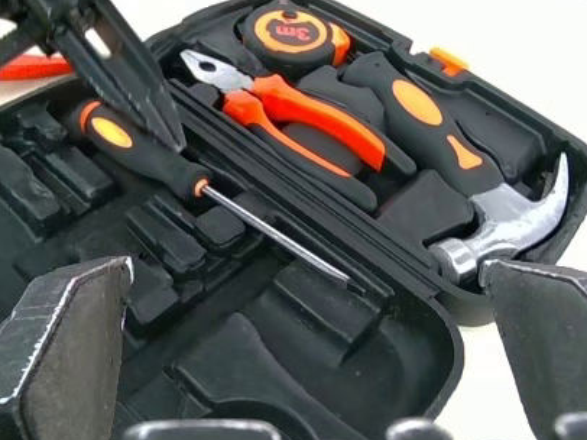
The distance from the camera to the tape measure near <292, 32> is 356 millimetres.
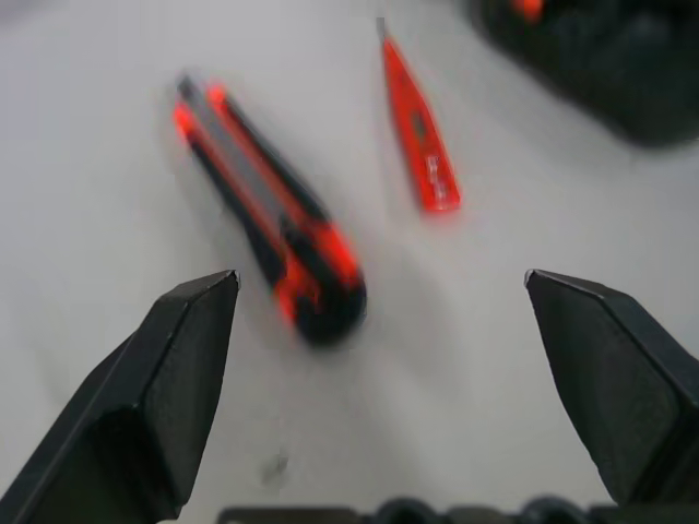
The distance from the camera to the knife near <268, 213> is 179 millimetres.
